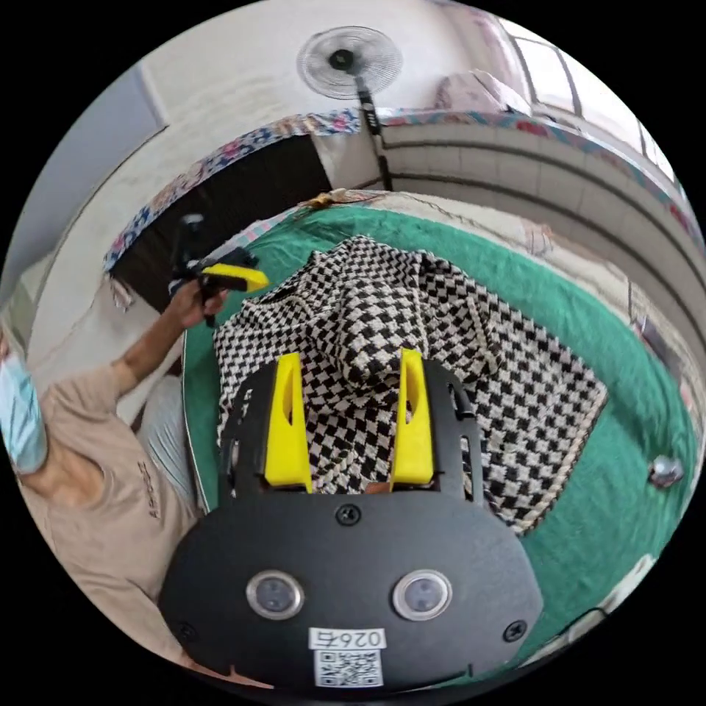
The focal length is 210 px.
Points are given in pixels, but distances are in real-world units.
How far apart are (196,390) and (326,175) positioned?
132.6 cm

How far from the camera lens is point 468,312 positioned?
0.867 feet

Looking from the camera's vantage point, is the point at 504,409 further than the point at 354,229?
No

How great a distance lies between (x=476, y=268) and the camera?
1.059 ft

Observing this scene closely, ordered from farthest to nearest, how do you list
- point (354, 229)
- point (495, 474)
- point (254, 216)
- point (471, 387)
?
point (254, 216) > point (354, 229) > point (471, 387) > point (495, 474)

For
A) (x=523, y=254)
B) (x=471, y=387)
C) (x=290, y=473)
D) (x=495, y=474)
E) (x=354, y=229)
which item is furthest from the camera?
(x=354, y=229)

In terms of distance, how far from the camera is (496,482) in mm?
156

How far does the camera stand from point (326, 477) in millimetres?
227

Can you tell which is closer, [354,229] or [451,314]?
[451,314]

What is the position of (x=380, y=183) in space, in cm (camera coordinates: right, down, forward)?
(18.4, -126.9, 117.4)

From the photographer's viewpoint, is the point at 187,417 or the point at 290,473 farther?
the point at 187,417

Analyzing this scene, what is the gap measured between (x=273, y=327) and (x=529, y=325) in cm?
44.9

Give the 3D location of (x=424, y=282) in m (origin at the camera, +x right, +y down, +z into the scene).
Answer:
(0.119, -0.130, 0.329)

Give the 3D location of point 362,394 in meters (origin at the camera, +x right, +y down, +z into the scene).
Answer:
(0.008, 0.043, 0.250)

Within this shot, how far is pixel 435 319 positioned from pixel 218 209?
119.6 cm

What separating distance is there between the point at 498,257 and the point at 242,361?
1.784 feet

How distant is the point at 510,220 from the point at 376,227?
395 millimetres

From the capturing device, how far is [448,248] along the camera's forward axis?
1.222 feet

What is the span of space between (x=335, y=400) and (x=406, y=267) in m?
0.259

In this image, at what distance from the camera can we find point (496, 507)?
14.3 centimetres

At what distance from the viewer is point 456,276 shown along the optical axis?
307 mm

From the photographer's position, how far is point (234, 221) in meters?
0.860

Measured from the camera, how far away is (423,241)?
1.334 feet
